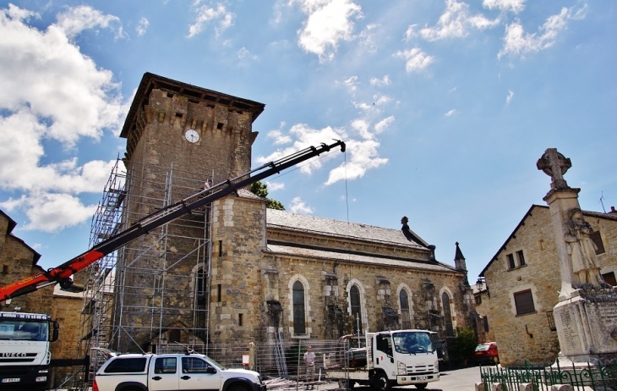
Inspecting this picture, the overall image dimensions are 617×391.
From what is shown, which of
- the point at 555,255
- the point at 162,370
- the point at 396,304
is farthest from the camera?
the point at 396,304

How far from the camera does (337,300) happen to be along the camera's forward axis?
79.4 feet

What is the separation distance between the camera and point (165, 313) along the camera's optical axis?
21.5m

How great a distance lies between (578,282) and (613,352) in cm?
160

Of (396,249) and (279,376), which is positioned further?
(396,249)

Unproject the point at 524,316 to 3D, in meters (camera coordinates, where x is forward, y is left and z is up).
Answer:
(24.22, -11.98, -6.73)

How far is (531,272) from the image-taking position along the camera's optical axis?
24312 millimetres

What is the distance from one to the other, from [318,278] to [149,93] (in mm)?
14587

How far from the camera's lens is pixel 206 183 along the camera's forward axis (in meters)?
23.8

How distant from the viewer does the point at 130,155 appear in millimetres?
29312

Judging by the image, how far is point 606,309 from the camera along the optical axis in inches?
359

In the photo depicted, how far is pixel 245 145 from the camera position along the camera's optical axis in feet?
92.2

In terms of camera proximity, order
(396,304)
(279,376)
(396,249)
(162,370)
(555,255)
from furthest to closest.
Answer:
(396,249)
(396,304)
(555,255)
(279,376)
(162,370)

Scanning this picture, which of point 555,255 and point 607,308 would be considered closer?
point 607,308

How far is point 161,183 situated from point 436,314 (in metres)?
18.7

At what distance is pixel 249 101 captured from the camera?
1118 inches

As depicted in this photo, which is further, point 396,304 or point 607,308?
point 396,304

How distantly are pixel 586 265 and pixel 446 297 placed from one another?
21592 mm

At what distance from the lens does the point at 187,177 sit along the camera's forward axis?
2525 cm

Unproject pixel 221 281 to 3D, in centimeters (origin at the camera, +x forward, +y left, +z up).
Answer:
(2106, 422, -414)

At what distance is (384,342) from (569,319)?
6911 millimetres

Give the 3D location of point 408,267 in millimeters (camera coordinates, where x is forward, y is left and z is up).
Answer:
(28562, -6554, -4673)

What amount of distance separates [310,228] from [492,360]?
550 inches
